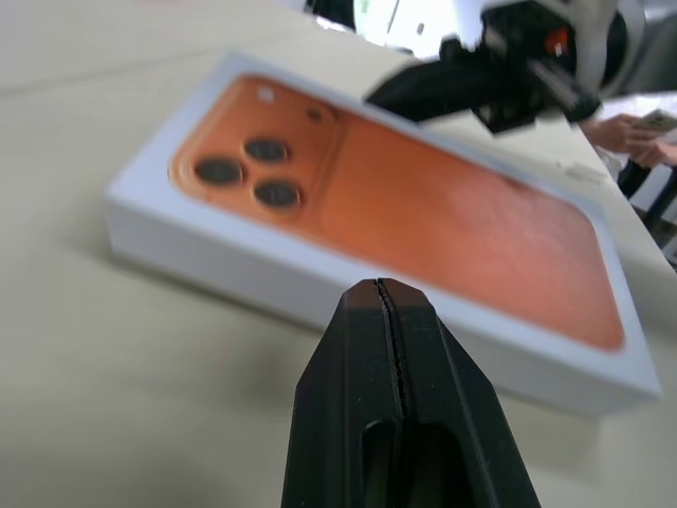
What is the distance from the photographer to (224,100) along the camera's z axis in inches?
6.13

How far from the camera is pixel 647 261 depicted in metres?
0.288

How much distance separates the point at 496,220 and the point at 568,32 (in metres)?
0.114

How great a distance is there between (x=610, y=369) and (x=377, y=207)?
0.092 metres

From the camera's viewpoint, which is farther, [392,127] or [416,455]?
[392,127]

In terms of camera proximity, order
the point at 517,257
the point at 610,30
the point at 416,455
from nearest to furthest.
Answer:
1. the point at 416,455
2. the point at 517,257
3. the point at 610,30

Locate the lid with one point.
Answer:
[391, 212]

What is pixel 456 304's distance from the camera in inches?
4.92

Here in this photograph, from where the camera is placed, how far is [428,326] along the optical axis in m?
0.072

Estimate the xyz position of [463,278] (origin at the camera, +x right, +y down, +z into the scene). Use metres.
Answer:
(0.040, 0.007, 0.134)

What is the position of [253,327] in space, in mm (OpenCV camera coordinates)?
(-28, 24, 137)

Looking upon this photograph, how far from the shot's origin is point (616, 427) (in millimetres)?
152

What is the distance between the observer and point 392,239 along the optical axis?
0.135m

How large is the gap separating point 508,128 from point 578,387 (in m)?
0.154

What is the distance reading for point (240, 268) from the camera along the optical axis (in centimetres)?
12.4

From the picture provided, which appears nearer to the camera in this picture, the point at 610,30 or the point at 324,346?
the point at 324,346

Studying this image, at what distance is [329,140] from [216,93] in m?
0.047

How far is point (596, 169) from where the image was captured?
45.2 centimetres
